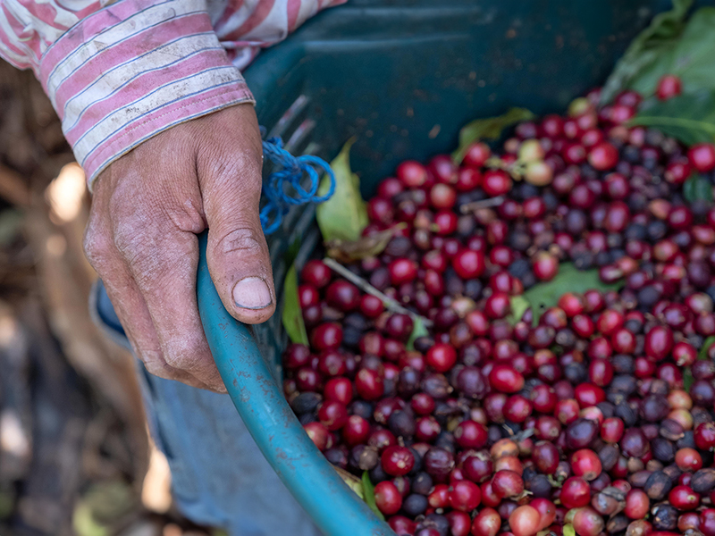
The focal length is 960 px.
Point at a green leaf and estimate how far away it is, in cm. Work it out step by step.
Location: (562, 287)
Edges: (525, 300), (622, 282)
Span in pixels = √((622 − 525)² + (300 − 282)²) = 99 px
Physical span ≈ 4.8 cm
Depth = focal length × physical span ÷ span in pixels = 960 × 4.8 ÷ 99 = 46.5 cm
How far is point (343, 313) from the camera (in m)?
0.446
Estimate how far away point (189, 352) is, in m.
0.318
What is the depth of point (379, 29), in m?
0.446
